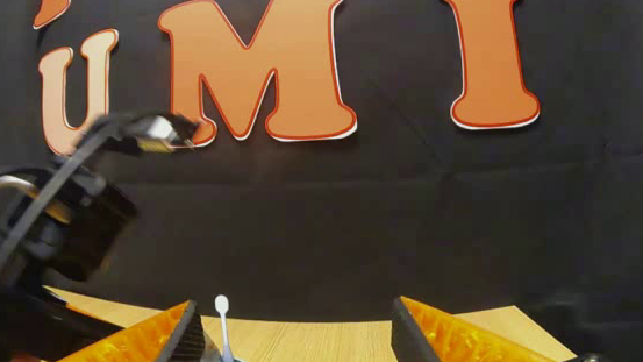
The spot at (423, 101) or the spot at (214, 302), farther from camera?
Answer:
I think the spot at (214, 302).
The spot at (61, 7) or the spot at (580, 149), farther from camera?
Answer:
I think the spot at (61, 7).
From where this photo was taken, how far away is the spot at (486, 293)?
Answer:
56.0 cm from the camera.
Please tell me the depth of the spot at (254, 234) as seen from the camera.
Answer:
61.3 cm.
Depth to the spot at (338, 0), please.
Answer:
53.5 cm, roughly.
